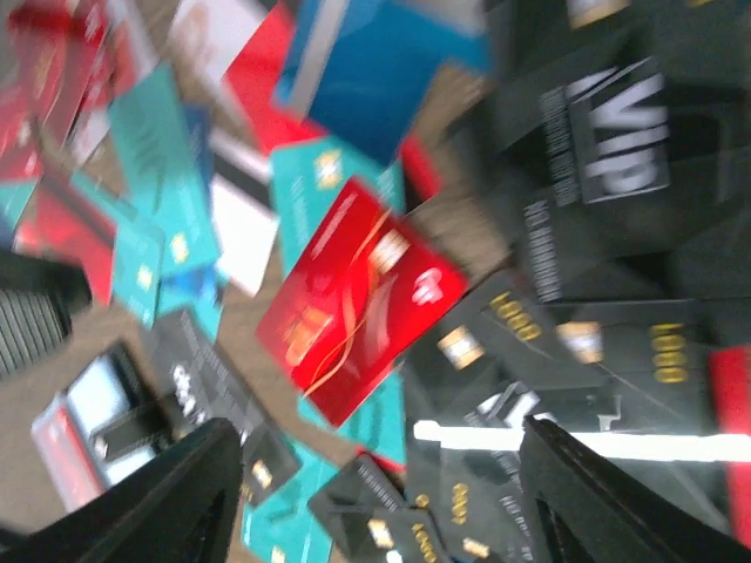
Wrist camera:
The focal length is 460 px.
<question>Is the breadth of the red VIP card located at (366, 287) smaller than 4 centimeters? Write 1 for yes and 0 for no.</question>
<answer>0</answer>
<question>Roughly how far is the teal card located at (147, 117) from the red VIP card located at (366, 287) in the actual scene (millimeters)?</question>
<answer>They're about 134 millimeters apart.</answer>
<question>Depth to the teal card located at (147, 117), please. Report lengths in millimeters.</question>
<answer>205 millimeters, roughly.</answer>
